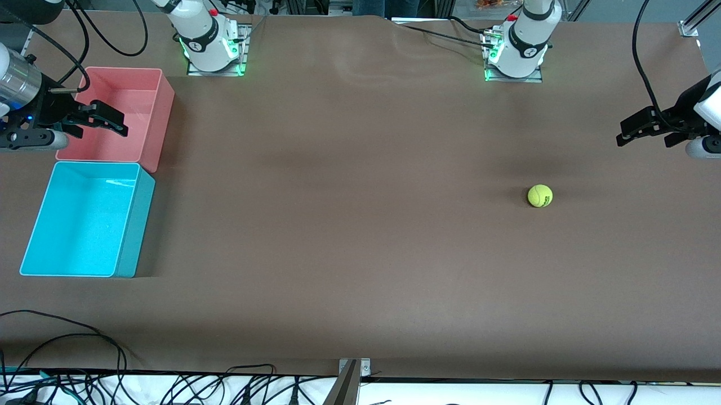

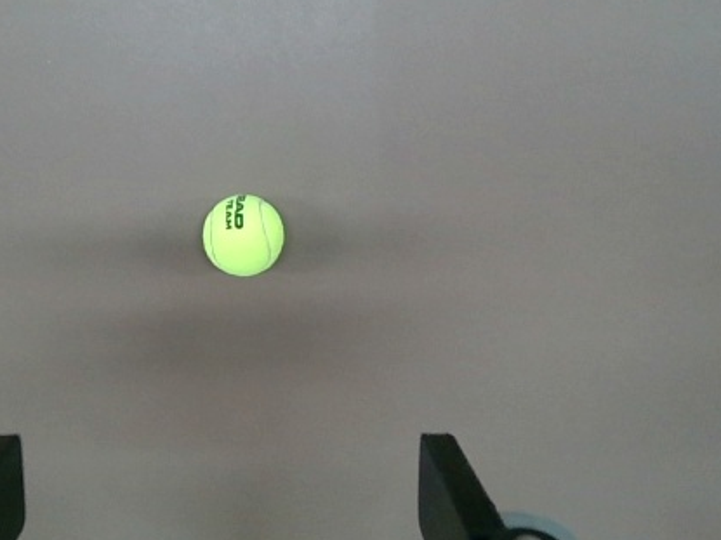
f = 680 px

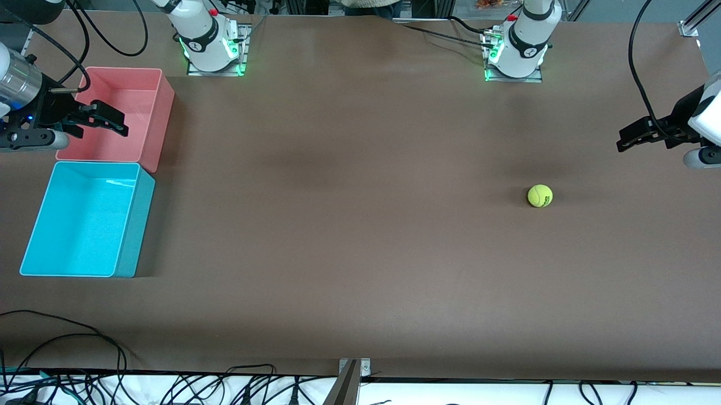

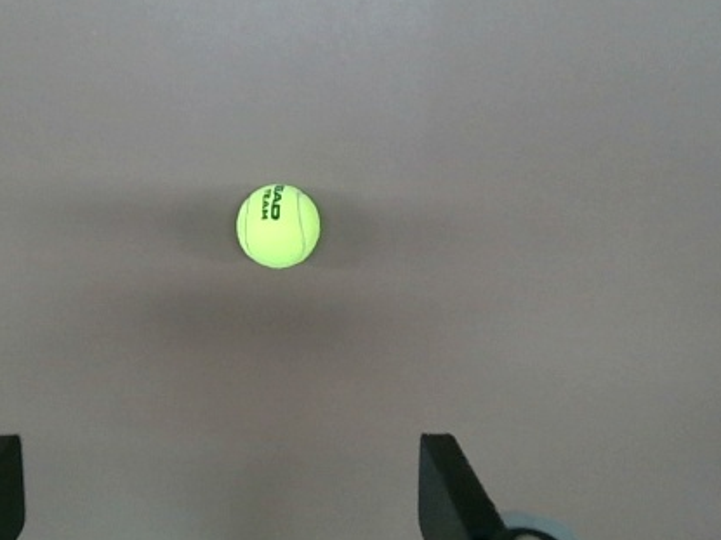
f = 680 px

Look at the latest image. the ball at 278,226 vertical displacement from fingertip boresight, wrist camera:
up 8 millimetres
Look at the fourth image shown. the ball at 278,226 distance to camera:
497 millimetres
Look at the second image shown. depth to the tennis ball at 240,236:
511 millimetres
